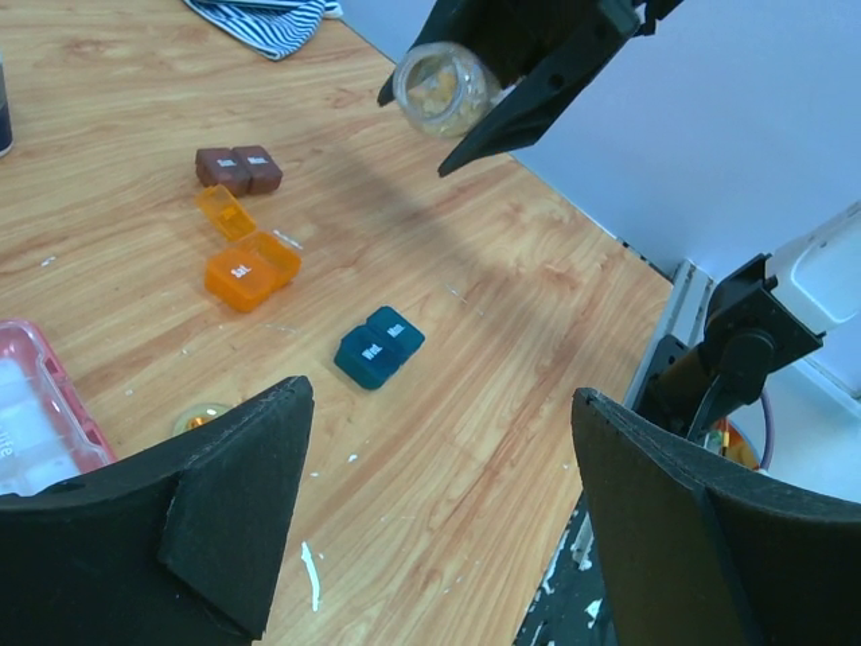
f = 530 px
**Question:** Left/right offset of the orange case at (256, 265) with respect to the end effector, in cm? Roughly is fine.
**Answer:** Left: 13 centimeters

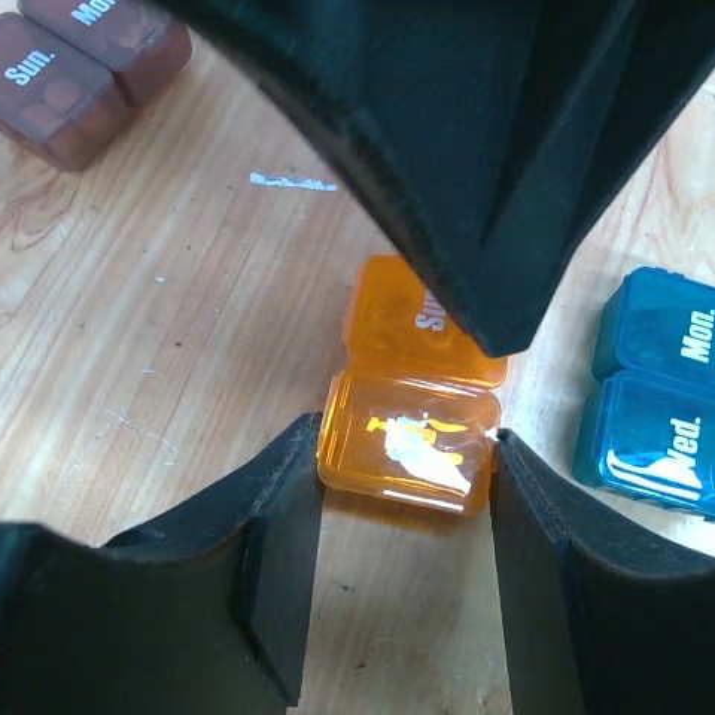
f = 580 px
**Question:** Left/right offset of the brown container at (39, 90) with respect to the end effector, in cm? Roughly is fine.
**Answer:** Left: 10 centimeters

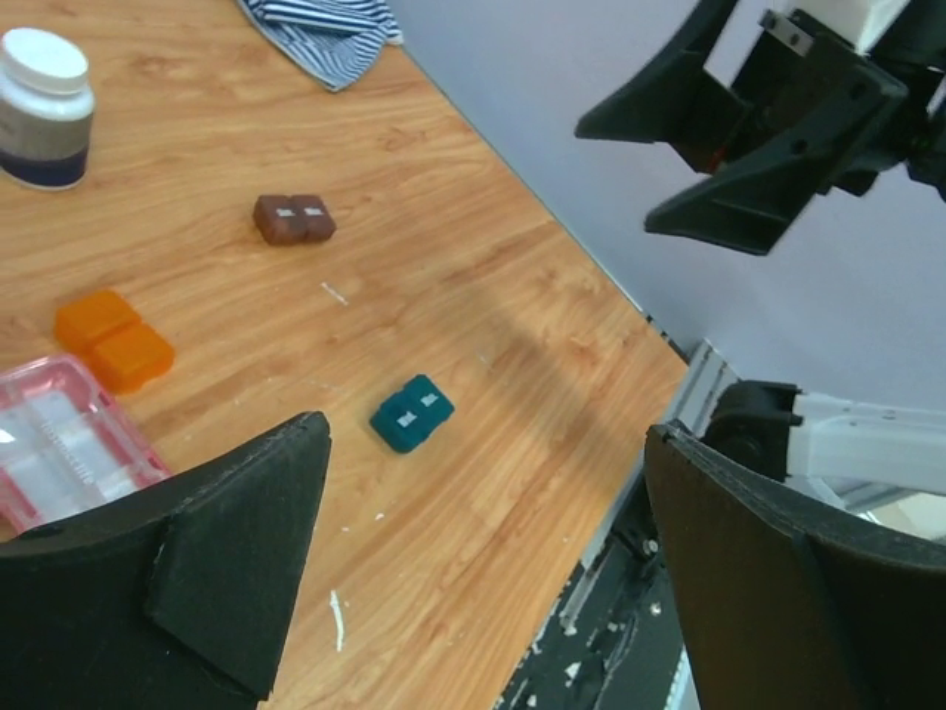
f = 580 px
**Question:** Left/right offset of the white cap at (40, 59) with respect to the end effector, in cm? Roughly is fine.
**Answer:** Left: 25 centimeters

